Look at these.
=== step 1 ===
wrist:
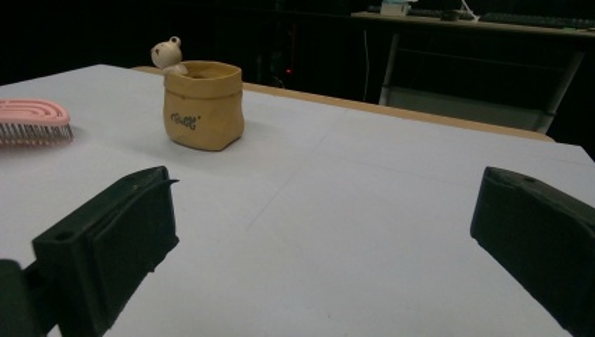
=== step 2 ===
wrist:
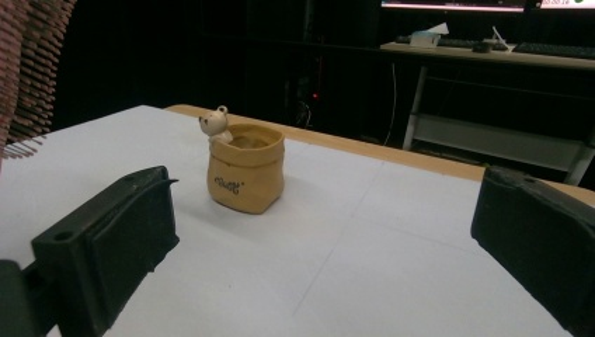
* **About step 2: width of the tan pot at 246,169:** 7.8 cm
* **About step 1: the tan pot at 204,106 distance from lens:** 29.3 cm
